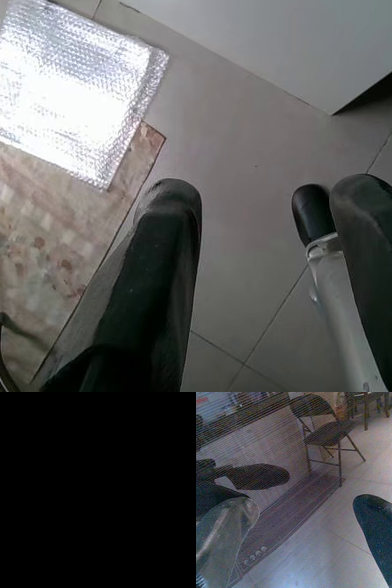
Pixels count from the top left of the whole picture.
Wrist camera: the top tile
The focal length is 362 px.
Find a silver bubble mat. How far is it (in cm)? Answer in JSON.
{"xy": [64, 99], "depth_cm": 70.0}
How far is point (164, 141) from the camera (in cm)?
69.0
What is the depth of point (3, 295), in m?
0.784
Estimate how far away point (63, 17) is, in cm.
68.4
